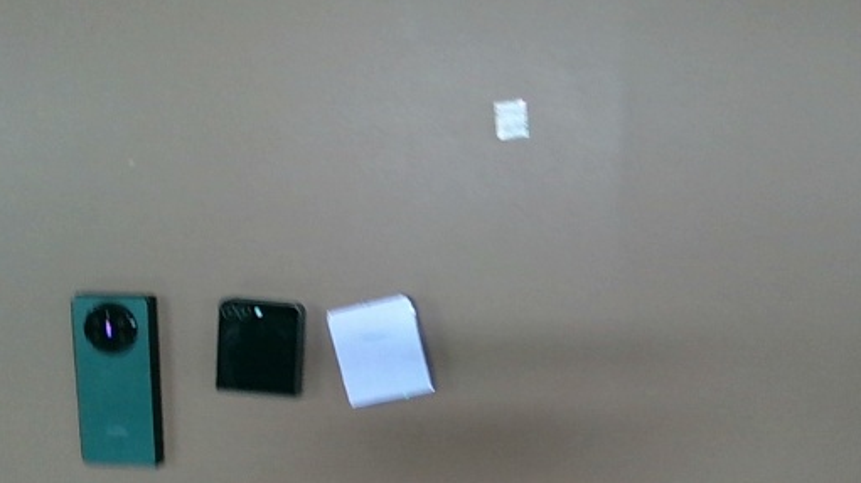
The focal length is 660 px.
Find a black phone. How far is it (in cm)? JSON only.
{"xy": [260, 334], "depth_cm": 55.9}
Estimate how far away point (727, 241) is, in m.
0.548
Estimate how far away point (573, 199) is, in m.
0.546
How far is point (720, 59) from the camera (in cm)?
52.5
